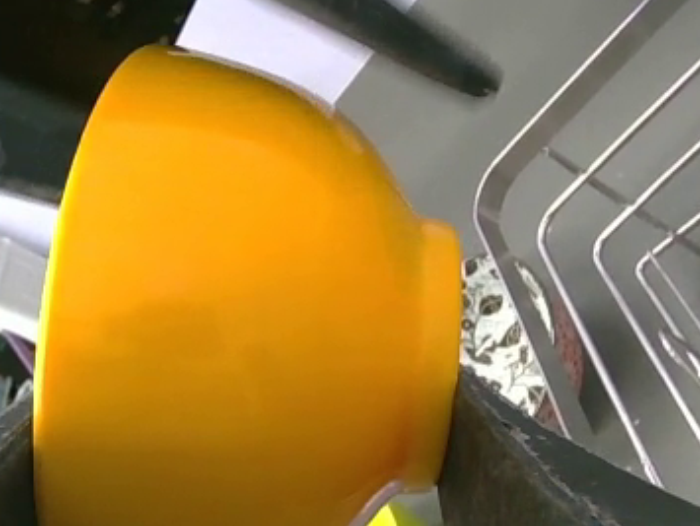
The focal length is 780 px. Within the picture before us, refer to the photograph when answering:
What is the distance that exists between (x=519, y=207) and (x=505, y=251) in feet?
0.547

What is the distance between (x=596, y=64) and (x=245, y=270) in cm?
24.4

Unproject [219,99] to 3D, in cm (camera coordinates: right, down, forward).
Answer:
(-2.0, -2.6, 12.0)

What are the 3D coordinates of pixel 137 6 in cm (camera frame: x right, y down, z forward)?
(-4.4, -5.3, 15.6)

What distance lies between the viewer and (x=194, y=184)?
4.24 inches

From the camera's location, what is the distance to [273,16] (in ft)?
2.527

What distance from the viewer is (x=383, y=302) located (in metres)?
0.115

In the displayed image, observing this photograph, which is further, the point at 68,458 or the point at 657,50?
the point at 657,50

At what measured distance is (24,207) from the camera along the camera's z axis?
0.880 m

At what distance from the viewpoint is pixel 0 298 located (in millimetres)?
503

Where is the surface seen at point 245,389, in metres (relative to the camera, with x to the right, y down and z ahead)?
(-0.014, 0.017, 0.104)

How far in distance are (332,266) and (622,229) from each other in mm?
331

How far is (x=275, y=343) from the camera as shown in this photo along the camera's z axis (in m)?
0.105

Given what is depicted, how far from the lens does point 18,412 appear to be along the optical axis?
0.357ft

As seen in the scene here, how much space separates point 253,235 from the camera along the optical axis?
0.107 meters

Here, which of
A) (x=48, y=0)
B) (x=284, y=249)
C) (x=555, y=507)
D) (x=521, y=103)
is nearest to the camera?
(x=555, y=507)

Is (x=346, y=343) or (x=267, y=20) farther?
(x=267, y=20)

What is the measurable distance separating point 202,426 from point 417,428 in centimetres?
3.6

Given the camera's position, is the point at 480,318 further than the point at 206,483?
Yes

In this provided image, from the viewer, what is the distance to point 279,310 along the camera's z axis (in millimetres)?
106

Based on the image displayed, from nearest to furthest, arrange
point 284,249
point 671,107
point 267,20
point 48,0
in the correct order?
point 284,249
point 48,0
point 671,107
point 267,20

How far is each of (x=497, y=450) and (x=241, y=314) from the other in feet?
0.128

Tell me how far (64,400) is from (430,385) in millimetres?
55
